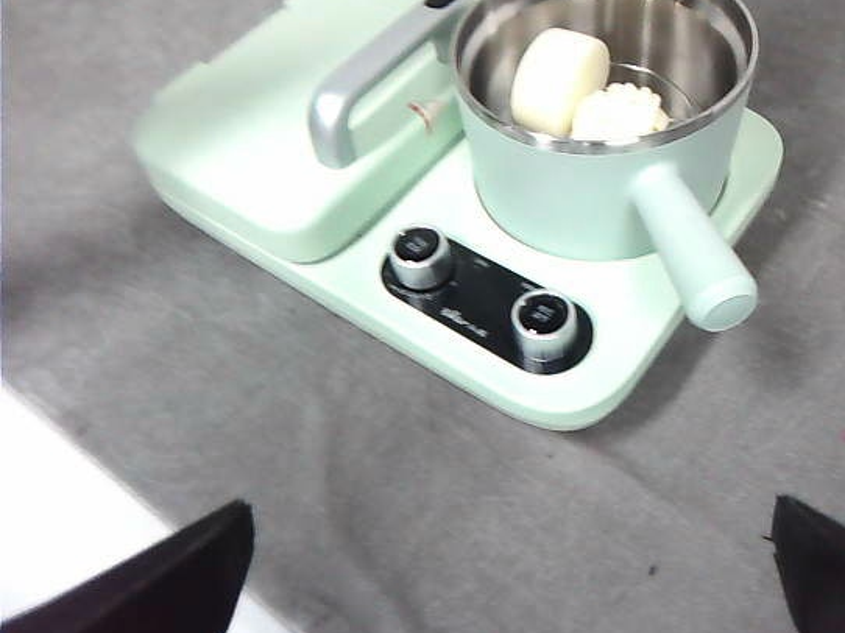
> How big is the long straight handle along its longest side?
8.6 centimeters.
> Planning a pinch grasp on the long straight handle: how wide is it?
2.7 centimeters.
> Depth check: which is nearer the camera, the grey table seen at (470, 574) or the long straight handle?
The long straight handle.
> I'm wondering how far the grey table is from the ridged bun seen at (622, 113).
25.7 centimeters.
